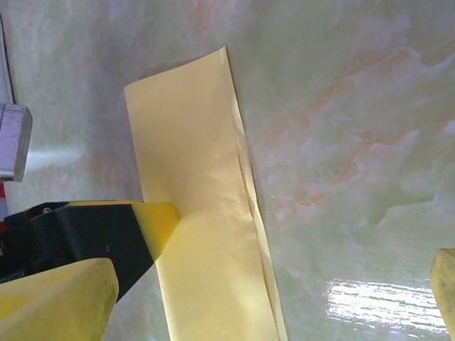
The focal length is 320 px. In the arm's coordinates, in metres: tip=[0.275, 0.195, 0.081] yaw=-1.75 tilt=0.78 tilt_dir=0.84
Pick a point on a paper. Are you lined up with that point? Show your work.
Paper: pixel (217, 281)
Where the gripper would land if it went straight down: (371, 214)
Error right in the image ~ -0.107 m
Error up in the image ~ -0.062 m
Image right, in the arm's axes = (cos(yaw), sin(yaw)) = (cos(-1.75), sin(-1.75)) = (-0.178, -0.984)
Image up, in the arm's axes = (-sin(yaw), cos(yaw)) = (0.984, -0.178)
Move = error right * image right + error up * image up = -0.107 * (-0.178, -0.984) + (-0.062) * (0.984, -0.178) = (-0.042, 0.116) m
New position = tip + move = (0.275, 0.195) + (-0.042, 0.116) = (0.233, 0.311) m
Length of the move = sqrt((-0.042)**2 + 0.116**2) = 0.123 m
Lined up (within 0.02 m)? 0.123 >= 0.02, so no
